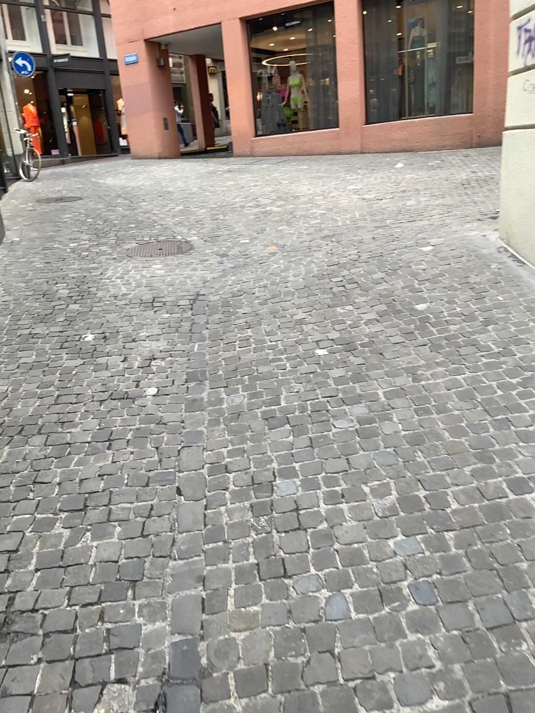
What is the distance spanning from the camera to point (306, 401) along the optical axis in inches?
120

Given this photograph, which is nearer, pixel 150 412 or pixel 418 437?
pixel 418 437

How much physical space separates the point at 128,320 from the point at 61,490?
2.05 m

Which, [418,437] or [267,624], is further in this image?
[418,437]

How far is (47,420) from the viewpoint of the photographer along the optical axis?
10.2 feet

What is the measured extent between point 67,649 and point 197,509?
2.31 ft

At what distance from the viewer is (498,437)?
8.29ft

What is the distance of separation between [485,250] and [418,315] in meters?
1.31

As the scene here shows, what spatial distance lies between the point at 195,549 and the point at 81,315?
2.87 m

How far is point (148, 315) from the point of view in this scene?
4500 mm

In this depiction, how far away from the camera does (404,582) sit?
190cm

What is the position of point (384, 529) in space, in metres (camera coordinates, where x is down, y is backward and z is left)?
(0.65, -2.12, -0.42)

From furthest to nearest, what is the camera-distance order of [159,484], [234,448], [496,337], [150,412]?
[496,337], [150,412], [234,448], [159,484]

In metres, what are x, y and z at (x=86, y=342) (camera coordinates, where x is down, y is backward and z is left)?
(-0.04, -4.06, 1.23)

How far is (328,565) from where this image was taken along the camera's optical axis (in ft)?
6.59

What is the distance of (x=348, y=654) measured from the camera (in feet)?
5.55

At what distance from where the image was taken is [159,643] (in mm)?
1811

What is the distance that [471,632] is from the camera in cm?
171

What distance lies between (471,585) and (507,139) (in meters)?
3.53

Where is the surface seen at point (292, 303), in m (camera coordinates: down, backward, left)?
(-0.33, -4.35, -0.19)

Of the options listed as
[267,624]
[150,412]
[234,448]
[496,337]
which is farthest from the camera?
[496,337]

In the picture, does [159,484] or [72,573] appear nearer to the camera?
[72,573]

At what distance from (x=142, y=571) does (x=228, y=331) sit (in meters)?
2.17
